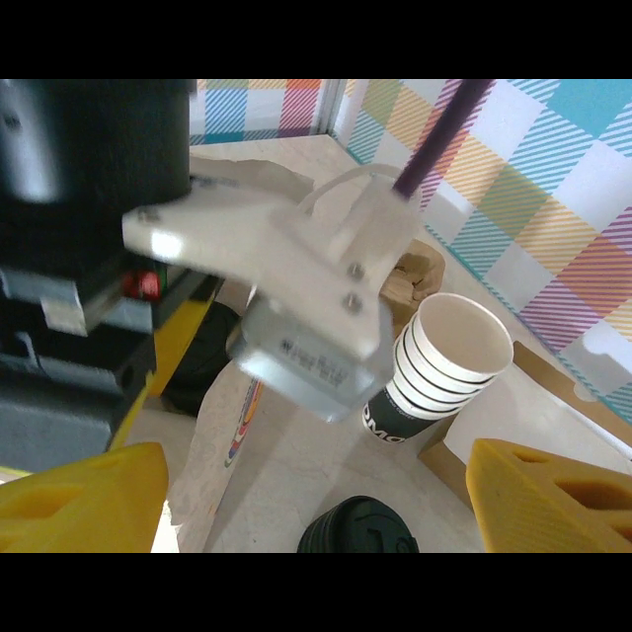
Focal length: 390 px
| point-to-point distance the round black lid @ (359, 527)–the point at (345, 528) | 14 mm |
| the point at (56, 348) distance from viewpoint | 98 mm |
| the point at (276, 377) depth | 105 mm |
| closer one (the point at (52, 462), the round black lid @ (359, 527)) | the point at (52, 462) |
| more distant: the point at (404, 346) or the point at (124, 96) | the point at (404, 346) |
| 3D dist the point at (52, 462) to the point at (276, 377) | 69 mm |
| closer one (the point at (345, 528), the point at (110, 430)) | the point at (110, 430) |
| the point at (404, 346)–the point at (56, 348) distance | 294 mm |
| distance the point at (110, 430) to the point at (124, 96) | 80 mm |
